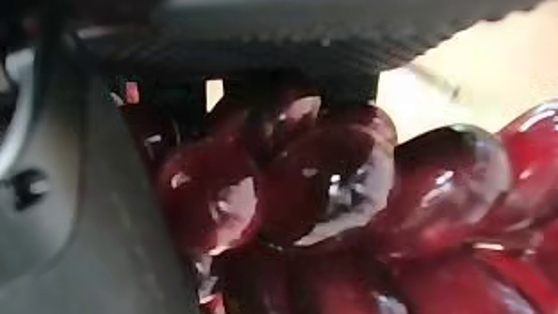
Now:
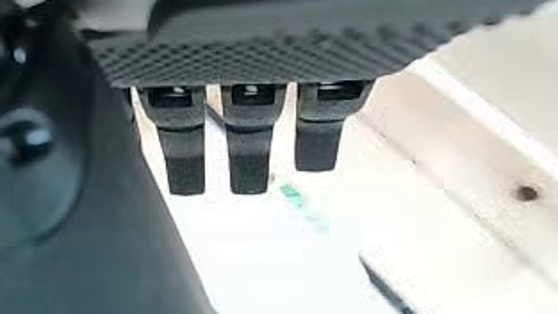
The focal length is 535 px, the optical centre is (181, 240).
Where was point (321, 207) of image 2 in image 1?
hidden
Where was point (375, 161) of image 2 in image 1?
hidden
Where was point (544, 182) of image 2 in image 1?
out of view
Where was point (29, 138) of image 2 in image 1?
moved
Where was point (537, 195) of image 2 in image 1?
out of view
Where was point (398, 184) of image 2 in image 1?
hidden
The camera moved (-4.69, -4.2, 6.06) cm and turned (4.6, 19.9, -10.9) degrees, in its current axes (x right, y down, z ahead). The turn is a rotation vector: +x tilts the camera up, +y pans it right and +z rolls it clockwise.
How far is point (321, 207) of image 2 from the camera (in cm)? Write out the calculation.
In image 1: hidden, so can't triangulate
Depth ~ 24.7 cm
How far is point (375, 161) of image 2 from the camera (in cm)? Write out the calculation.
In image 1: hidden, so can't triangulate
Depth ~ 24.3 cm
